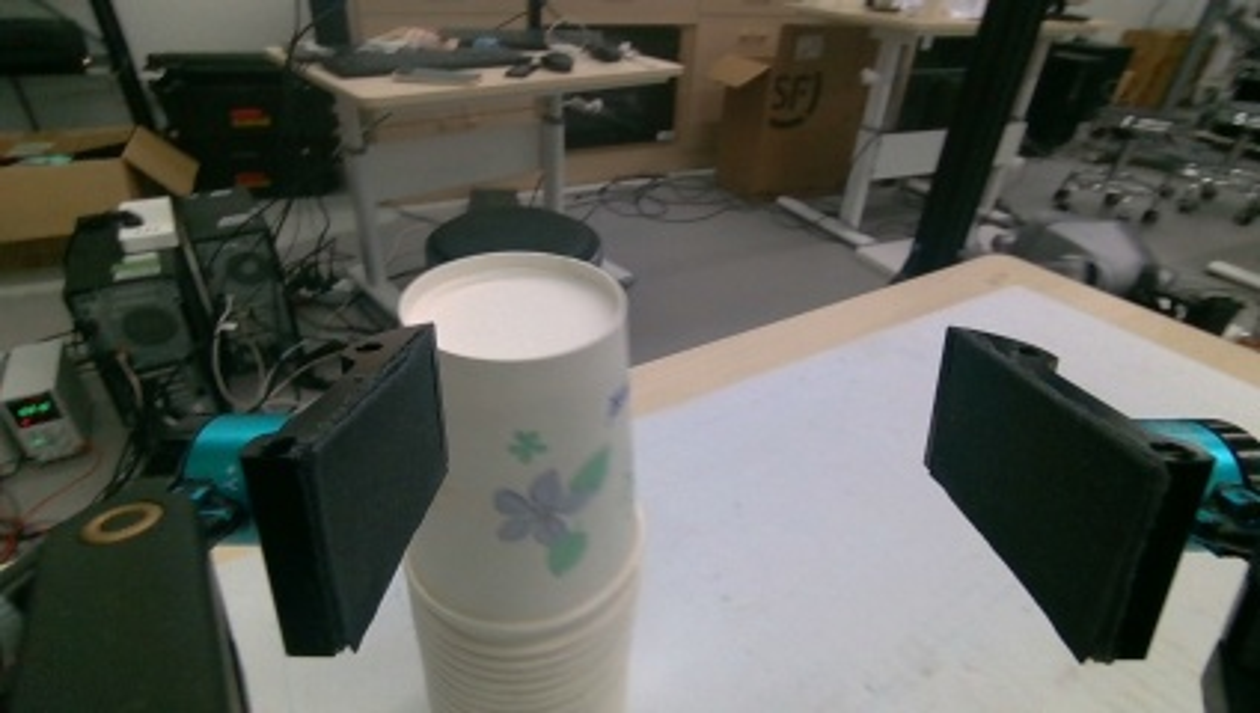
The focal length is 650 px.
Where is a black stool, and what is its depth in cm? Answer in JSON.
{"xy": [506, 230], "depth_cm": 120.1}
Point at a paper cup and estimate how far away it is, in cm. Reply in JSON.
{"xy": [521, 542], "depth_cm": 15.6}
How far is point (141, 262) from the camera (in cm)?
115.7
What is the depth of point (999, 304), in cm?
58.3
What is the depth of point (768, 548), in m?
0.334
